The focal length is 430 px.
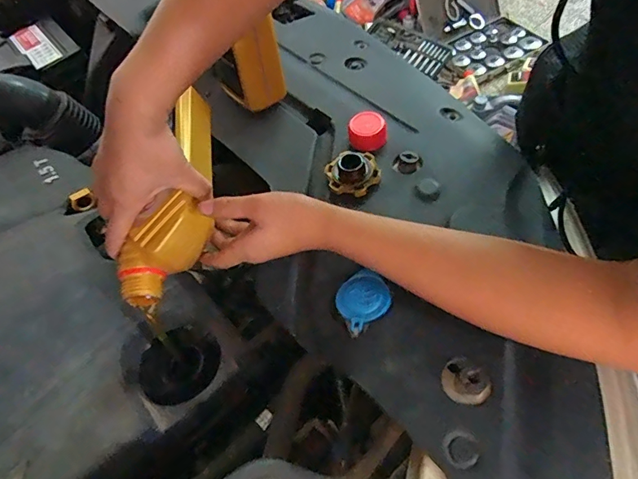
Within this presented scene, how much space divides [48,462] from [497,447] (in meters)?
0.42

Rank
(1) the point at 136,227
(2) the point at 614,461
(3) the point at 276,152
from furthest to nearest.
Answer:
(3) the point at 276,152
(1) the point at 136,227
(2) the point at 614,461

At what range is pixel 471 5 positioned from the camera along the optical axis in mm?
2098

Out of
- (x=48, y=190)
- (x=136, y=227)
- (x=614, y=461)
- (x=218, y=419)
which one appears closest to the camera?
(x=614, y=461)

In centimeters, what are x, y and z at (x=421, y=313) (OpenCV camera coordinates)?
(9.2, 6.6, 38.5)

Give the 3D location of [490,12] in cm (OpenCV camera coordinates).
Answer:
(86.5, -114.1, 217.5)

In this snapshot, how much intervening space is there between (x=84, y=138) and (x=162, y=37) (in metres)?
0.51

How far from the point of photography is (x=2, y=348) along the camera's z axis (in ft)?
1.57

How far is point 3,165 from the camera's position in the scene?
2.256 feet

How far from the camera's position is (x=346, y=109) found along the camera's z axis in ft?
1.89

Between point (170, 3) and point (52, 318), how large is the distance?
1.210ft

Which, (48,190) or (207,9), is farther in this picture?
(48,190)

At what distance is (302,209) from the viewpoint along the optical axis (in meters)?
0.41

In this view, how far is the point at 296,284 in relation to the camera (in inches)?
17.71

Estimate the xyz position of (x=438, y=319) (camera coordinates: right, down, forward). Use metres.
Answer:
(0.105, 0.071, 0.380)

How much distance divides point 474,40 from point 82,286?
84.79 inches

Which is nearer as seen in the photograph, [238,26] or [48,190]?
[238,26]

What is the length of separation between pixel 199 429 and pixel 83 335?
17.1cm

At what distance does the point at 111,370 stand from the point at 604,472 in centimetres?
46.5

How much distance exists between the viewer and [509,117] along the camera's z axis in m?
1.44

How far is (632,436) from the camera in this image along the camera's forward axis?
319 millimetres

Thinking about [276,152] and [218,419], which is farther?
[276,152]

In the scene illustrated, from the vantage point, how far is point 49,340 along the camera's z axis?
1.603 feet
